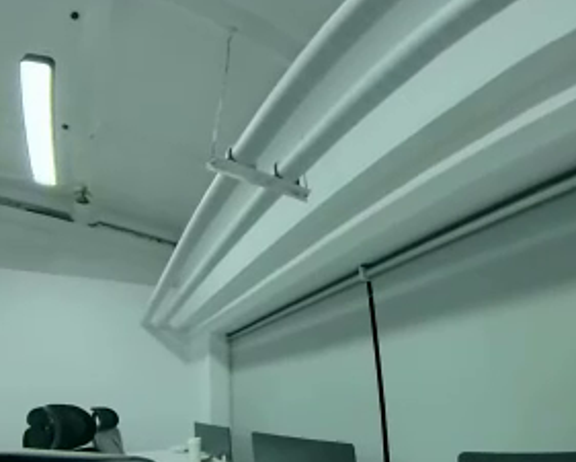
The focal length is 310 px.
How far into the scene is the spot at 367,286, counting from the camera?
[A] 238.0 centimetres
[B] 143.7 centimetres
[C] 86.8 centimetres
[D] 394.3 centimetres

[B]

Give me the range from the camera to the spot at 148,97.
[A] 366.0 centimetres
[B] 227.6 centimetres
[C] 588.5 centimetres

[B]

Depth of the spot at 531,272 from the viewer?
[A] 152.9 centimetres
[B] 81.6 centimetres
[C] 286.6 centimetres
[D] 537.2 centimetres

[B]

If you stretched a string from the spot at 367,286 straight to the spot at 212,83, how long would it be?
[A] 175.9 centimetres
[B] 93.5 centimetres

[A]

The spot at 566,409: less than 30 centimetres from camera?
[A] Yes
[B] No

[B]

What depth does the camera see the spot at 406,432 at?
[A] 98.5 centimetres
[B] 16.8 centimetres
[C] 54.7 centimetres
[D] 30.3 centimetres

[A]

